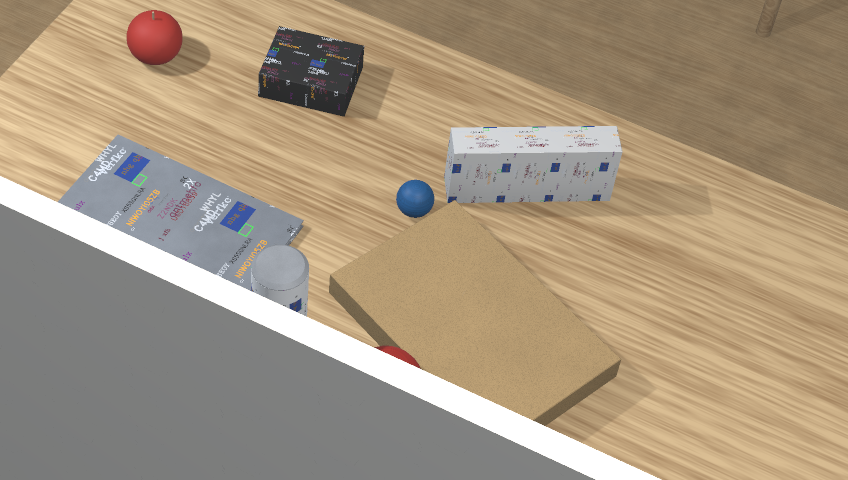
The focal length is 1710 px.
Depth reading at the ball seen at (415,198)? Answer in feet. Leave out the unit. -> 5.8
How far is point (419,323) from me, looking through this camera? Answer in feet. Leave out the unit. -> 5.5
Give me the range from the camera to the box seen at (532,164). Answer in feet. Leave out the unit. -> 5.8
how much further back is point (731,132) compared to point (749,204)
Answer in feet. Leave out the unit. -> 3.8
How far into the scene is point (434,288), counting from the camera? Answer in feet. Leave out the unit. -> 5.6
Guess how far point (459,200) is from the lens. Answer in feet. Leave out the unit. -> 5.9
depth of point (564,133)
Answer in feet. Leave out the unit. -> 5.8
